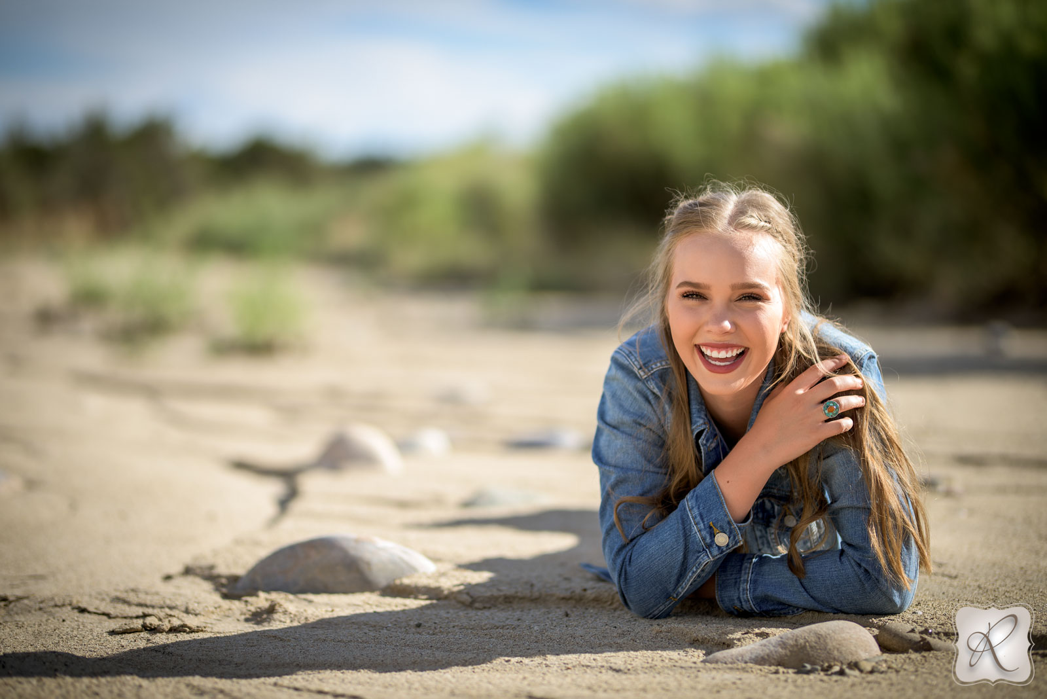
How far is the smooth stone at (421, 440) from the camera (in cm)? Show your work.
Edge pixels: (397, 442), (451, 446)
Actual size ≈ 24.6 cm
Size in the image = √((451 - 397)² + (446 - 442)²) = 54 px
Focal length ≈ 820 px
Distance from the camera = focal length × actual size / size in the image = 820 × 24.6 / 54 = 373.6 cm
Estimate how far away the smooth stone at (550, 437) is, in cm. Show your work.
Edge pixels: (506, 441), (587, 443)
Actual size ≈ 37.5 cm
Size in the image = √((587 - 506)² + (443 - 441)²) = 81 px
Distance from the camera = focal length × actual size / size in the image = 820 × 37.5 / 81 = 379.6 cm
